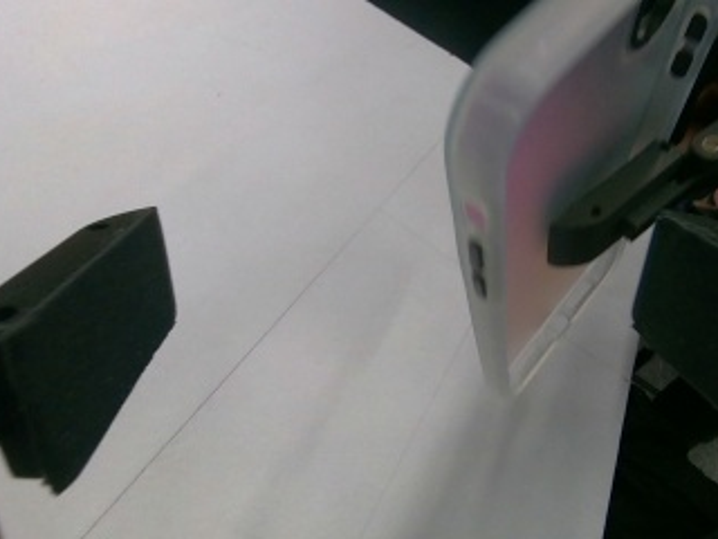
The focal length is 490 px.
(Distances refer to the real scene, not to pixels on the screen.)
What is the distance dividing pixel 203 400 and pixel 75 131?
0.614ft

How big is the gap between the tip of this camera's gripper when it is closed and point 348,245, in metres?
0.201

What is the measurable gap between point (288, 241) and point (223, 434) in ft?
0.390

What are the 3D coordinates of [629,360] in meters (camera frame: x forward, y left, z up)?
(0.325, -0.184, -0.062)

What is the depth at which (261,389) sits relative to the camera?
0.238 metres

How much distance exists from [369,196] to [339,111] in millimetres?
90

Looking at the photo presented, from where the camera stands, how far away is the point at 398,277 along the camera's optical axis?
0.998 feet

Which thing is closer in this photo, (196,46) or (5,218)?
(5,218)

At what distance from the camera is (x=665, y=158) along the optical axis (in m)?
0.129

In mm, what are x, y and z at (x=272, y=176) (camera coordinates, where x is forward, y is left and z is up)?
(322, 56, 61)

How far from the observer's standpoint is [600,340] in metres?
0.327

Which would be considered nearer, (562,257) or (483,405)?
(562,257)

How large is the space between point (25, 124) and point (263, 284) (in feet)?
0.557

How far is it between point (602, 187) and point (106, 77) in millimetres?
324

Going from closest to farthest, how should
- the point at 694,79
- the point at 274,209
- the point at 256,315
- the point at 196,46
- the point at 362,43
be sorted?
the point at 694,79 → the point at 256,315 → the point at 274,209 → the point at 196,46 → the point at 362,43

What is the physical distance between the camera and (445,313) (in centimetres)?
29.9

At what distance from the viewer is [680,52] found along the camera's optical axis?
0.487 ft

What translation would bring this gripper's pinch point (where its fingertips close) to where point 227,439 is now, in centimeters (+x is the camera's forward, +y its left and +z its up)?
(11.3, 6.7, -8.1)

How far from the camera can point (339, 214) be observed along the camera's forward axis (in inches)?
12.61

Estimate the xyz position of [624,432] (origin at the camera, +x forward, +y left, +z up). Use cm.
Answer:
(30.3, -16.9, -10.4)

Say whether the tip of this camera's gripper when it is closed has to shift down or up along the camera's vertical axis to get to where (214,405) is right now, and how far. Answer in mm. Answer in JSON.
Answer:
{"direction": "down", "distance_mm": 68}

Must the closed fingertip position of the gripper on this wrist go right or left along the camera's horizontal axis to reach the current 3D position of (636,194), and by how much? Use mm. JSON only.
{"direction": "right", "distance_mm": 64}

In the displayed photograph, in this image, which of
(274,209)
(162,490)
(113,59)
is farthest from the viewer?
(113,59)

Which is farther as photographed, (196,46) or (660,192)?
(196,46)

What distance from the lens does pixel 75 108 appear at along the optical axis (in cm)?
30.6

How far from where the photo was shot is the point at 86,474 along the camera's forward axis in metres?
0.197

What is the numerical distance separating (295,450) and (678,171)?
0.188m
